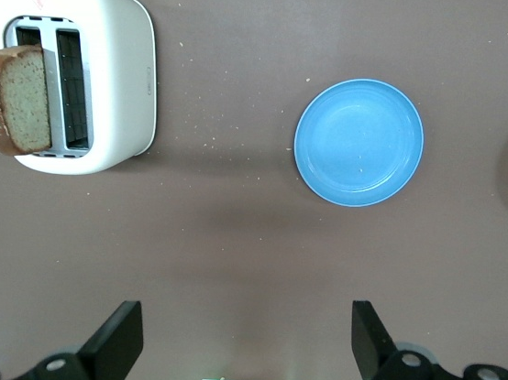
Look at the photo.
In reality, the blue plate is one hundred ninety-seven millimetres wide.
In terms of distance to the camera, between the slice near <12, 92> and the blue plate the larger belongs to the blue plate.
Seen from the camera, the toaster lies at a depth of three hundred seventy-one millimetres.
